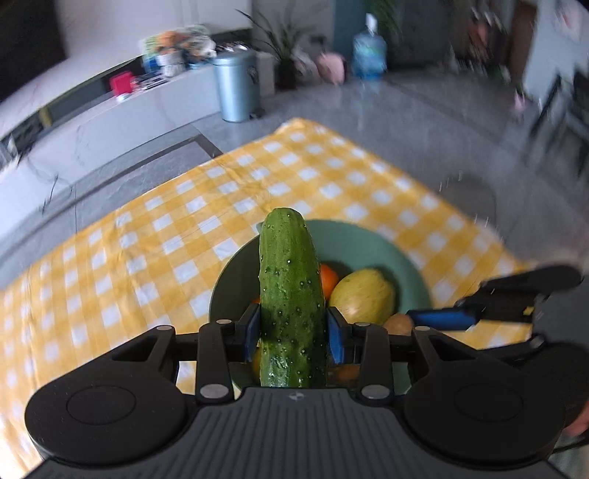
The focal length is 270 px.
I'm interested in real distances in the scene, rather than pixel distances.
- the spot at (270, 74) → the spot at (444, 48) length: 94.6 inches
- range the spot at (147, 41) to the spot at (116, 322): 66.3 inches
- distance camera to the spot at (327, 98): 65.9 inches
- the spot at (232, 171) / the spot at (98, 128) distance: 49.9 inches
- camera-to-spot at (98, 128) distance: 43.8 inches
